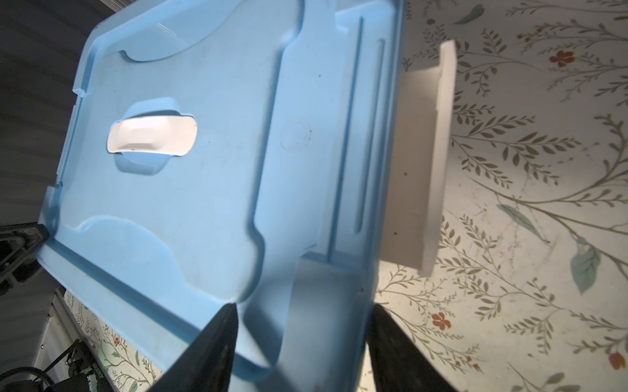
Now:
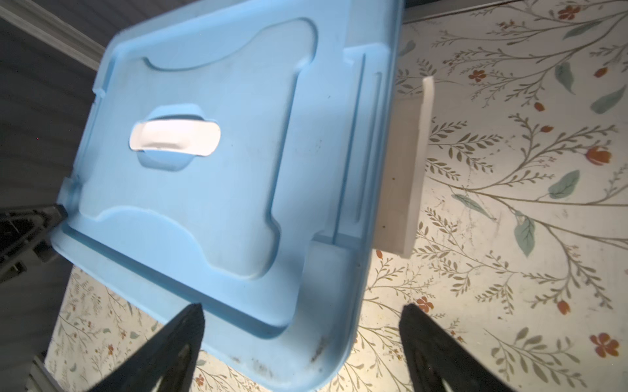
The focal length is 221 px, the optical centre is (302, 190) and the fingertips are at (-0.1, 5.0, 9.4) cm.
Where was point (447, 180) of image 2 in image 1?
[494, 186]
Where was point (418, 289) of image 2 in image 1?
[436, 303]
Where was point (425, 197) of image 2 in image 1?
[463, 202]
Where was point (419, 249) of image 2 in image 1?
[445, 260]
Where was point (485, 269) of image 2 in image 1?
[523, 297]
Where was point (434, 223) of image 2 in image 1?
[468, 234]
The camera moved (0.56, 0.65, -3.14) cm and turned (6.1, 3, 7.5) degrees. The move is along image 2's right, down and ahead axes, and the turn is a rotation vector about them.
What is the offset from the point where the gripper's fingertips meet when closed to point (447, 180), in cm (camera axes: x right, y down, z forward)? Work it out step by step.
In image 1: (494, 186)
Lens distortion: small
Without the rotation = (494, 186) rotated by (-6.1, -3, -7.5) degrees = (474, 186)
Parallax in x = 474 - 447 = 27 px
Pixels from centre = 474 - 302 = 172 px
Depth = (focal length * move right - pixels from centre * move ahead) / parallax = (221 * 0.56 - 172 * (-3.14)) / 27 = (123.76 - (-540.08)) / 27 = 663.84 / 27 = 24.6 cm
Right of the camera = (x - centre x) * depth / focal length = (447 - 302) * 24.6 / 221 = 16.1 cm
Down from the camera = (y - centre y) * depth / focal length = (180 - 190) * 24.6 / 221 = -1.1 cm
Offset = (right, down, depth) - fingertips = (16.1, -1.1, 24.6) - (-0.1, 5.0, 9.4) = (16.2, -6.1, 15.2) cm
Is that point where the fingertips would close? no
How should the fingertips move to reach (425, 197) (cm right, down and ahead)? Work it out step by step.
In image 1: (463, 202)
Lens distortion: small
Without the rotation = (463, 202) rotated by (-6.1, -3, -7.5) degrees = (449, 205)
Parallax in x = 449 - 425 = 24 px
Pixels from centre = 449 - 302 = 147 px
Depth = (focal length * move right - pixels from centre * move ahead) / parallax = (221 * 0.56 - 147 * (-3.14)) / 24 = (123.76 - (-461.58)) / 24 = 585.34 / 24 = 24.4 cm
Right of the camera = (x - centre x) * depth / focal length = (425 - 302) * 24.4 / 221 = 13.6 cm
Down from the camera = (y - centre y) * depth / focal length = (197 - 190) * 24.4 / 221 = 0.8 cm
Offset = (right, down, depth) - fingertips = (13.6, 0.8, 24.4) - (-0.1, 5.0, 9.4) = (13.7, -4.2, 15.0) cm
Is that point where the fingertips would close? no
